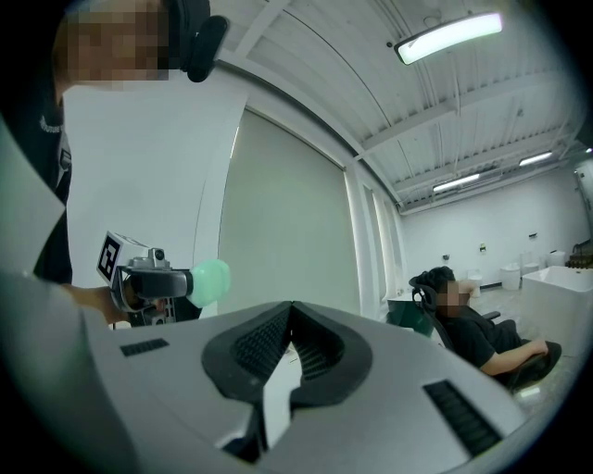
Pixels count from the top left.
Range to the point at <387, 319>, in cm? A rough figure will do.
154
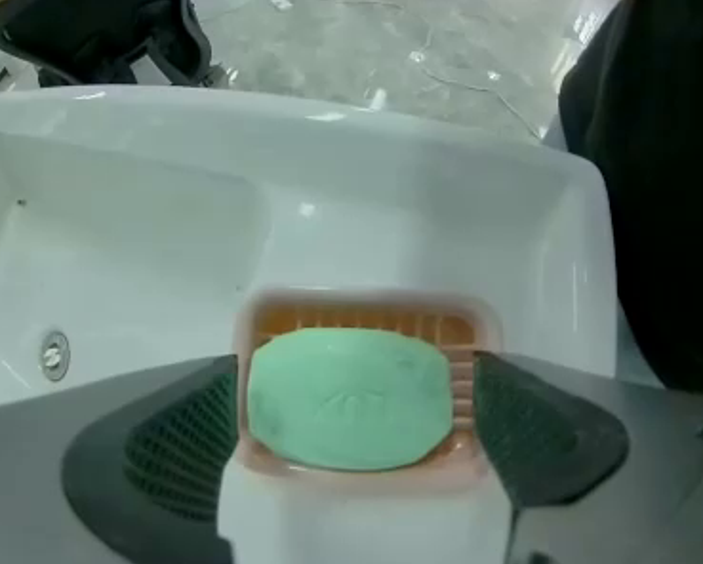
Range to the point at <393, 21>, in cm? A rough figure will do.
139
